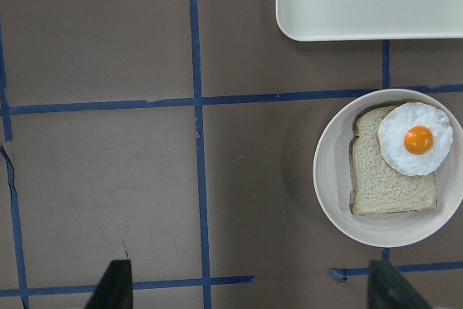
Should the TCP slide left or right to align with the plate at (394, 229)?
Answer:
right
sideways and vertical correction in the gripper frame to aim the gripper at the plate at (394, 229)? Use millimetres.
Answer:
right by 214 / down by 109
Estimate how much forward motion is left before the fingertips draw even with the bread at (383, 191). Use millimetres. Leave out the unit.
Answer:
325
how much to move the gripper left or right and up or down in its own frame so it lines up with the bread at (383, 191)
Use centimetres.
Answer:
right by 19.4 / down by 5.6
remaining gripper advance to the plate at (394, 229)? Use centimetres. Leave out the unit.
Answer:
33.2
